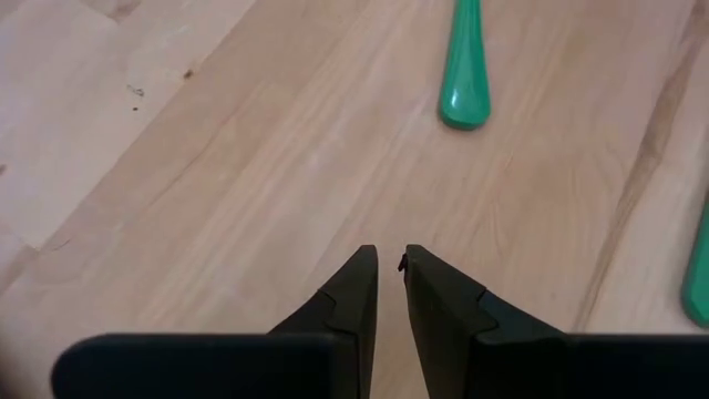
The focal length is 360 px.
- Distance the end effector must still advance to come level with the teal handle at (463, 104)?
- 6.6 centimetres in the pointing direction.
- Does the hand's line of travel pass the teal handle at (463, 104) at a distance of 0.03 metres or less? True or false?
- false
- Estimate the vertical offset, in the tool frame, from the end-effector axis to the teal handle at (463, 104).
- Go 4.2 centimetres up.
